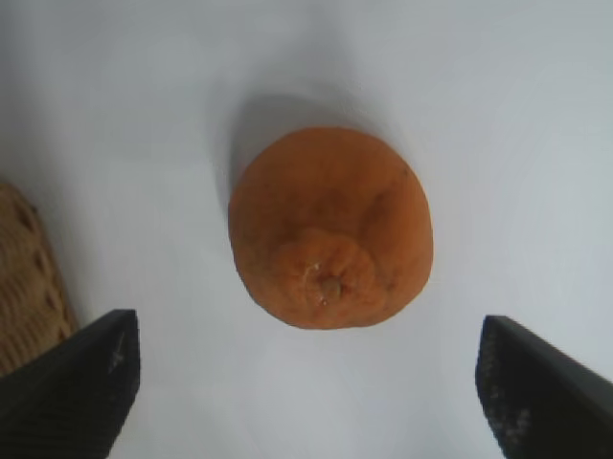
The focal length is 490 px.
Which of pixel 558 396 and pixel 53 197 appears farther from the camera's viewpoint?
pixel 53 197

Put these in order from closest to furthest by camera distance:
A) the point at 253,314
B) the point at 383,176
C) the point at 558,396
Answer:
the point at 558,396 → the point at 383,176 → the point at 253,314

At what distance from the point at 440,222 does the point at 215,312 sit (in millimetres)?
119

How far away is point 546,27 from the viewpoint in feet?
0.639

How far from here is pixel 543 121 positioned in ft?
0.669

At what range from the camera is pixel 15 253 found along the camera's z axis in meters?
0.216

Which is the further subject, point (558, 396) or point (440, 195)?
point (440, 195)

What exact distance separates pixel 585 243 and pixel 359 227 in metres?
0.115

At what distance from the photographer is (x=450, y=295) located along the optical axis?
0.230 metres

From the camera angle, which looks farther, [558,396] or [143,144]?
[143,144]

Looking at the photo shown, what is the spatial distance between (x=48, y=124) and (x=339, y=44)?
0.140m

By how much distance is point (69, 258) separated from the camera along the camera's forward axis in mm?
249

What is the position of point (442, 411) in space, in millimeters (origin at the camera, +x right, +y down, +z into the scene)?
(67, 97, 249)

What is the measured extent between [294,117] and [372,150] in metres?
0.044

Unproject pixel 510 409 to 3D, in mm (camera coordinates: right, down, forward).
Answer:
(43, 41, 106)

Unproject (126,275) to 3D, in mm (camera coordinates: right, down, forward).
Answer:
(-92, 29, 249)

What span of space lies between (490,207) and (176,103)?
0.147 meters

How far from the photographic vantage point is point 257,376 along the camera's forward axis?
0.257 meters

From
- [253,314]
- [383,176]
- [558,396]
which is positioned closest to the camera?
[558,396]

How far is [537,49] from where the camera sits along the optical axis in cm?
19.7

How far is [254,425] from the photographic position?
0.267 meters

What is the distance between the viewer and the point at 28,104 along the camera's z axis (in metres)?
0.230
